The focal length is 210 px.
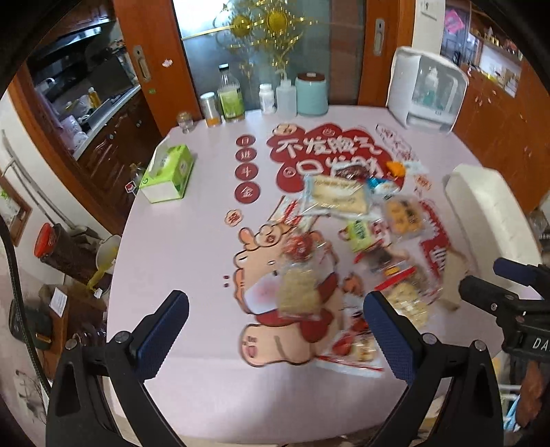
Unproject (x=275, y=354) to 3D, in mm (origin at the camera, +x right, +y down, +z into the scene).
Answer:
(3, 176, 270)

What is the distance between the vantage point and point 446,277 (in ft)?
0.935

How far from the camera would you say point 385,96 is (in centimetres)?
60.7

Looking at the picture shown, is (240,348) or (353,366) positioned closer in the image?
(353,366)

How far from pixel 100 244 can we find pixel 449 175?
1813 millimetres

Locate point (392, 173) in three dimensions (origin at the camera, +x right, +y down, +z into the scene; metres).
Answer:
(0.288, -0.145, 0.443)

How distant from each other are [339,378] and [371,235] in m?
0.253

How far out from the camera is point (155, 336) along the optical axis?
0.071 m

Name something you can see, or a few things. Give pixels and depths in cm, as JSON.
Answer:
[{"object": "pink table", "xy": [192, 247], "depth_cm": 37.5}, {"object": "white appliance", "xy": [427, 89], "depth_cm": 42.8}, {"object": "green tissue box", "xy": [168, 173], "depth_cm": 40.0}, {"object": "teal canister", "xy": [310, 94], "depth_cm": 53.2}]

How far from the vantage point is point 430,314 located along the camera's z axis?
0.884ft

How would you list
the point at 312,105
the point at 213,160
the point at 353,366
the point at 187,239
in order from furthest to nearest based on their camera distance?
the point at 312,105
the point at 213,160
the point at 187,239
the point at 353,366

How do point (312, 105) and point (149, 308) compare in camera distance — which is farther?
point (312, 105)

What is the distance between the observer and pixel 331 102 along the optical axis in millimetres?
684

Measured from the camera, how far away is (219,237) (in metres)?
0.382

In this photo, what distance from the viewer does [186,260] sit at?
0.362m

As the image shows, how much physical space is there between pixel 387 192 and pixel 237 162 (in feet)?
1.158

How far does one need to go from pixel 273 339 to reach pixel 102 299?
1.194 meters

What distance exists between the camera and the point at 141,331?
0.225 feet
